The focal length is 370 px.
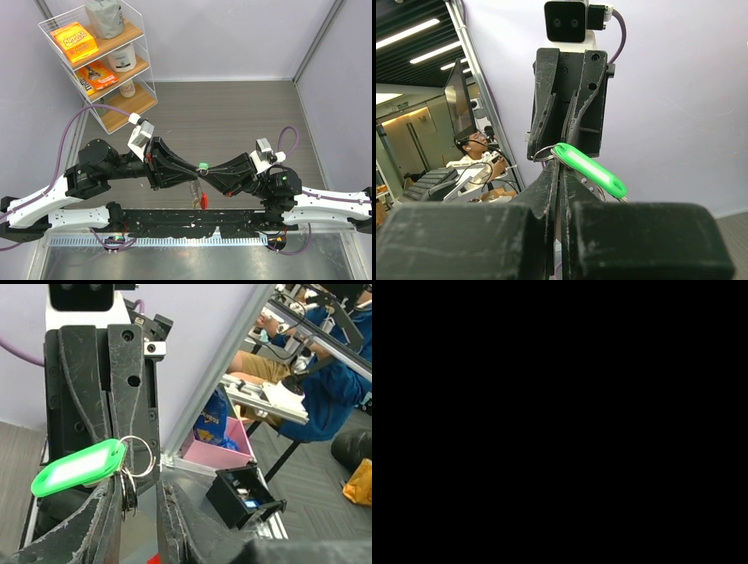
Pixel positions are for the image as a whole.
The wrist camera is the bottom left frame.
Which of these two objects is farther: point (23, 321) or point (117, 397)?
point (23, 321)

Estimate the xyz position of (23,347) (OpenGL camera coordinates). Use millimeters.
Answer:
(-326, 154, -722)

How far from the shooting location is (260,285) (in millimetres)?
714

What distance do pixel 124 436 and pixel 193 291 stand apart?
0.60 meters

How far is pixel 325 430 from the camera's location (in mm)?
1638

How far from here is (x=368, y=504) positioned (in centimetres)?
301.6

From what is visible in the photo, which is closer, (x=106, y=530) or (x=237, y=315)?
(x=106, y=530)

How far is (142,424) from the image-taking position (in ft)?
0.68

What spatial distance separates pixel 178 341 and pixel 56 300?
1.813 ft

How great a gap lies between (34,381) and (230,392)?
76.6 cm

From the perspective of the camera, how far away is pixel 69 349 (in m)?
0.21

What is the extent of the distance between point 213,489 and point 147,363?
0.65 metres

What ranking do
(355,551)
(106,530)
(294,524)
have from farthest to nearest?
1. (294,524)
2. (106,530)
3. (355,551)

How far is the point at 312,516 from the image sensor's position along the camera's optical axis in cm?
254.9

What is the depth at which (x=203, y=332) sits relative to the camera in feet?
2.53

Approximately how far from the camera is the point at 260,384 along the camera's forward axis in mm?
1541

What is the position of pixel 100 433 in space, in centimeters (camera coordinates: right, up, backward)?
(-4.3, -0.5, -18.2)
